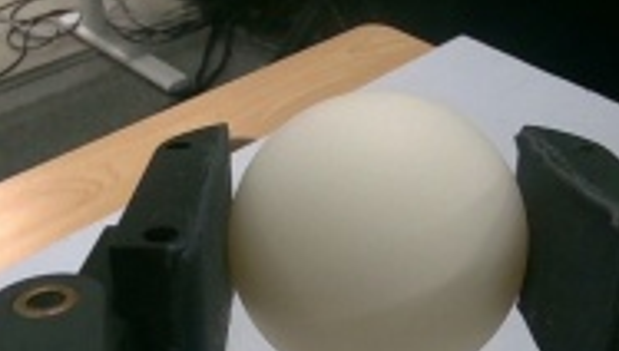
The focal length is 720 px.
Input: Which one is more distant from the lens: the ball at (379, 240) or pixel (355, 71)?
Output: pixel (355, 71)
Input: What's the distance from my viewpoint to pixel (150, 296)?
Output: 3.2 inches
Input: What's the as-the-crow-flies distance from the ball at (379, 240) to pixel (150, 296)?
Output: 1.3 inches
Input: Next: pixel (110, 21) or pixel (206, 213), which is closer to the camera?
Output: pixel (206, 213)
